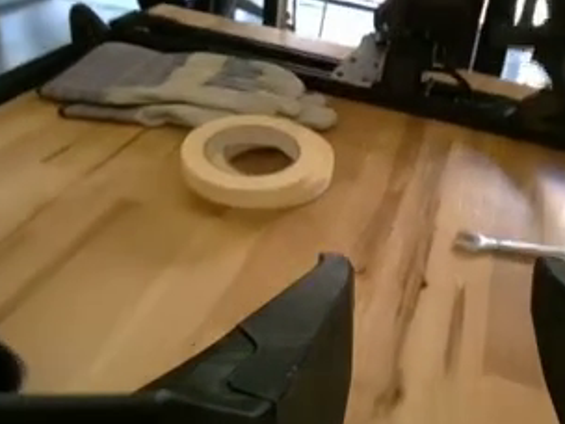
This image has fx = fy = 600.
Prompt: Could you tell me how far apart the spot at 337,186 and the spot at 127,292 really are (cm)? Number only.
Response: 21.3

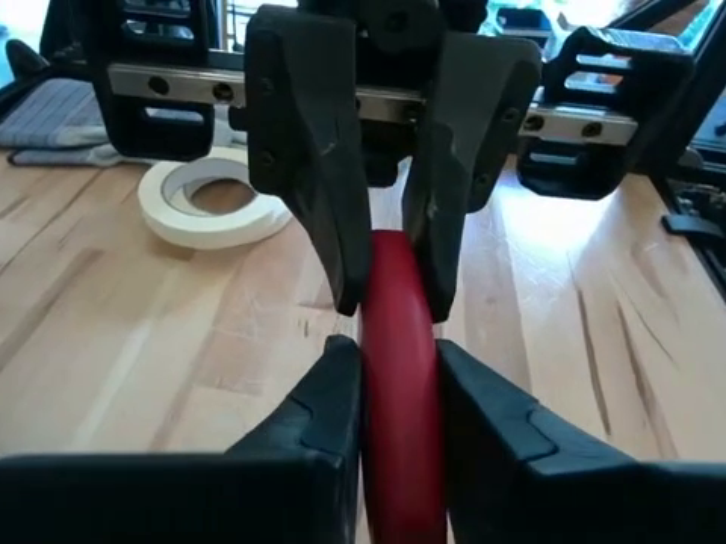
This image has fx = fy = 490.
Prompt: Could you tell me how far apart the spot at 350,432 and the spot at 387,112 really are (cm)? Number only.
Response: 12.1

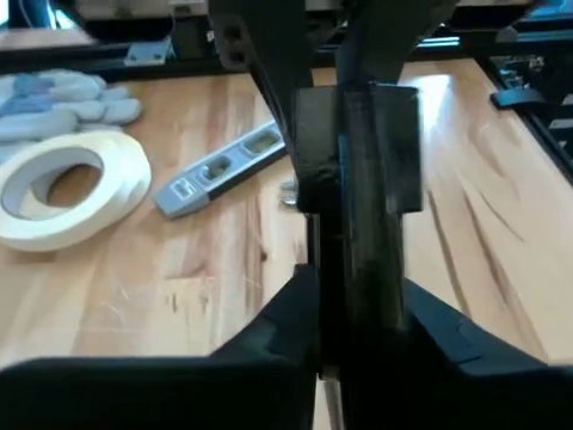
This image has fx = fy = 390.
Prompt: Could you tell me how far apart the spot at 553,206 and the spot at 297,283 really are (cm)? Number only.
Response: 32.7

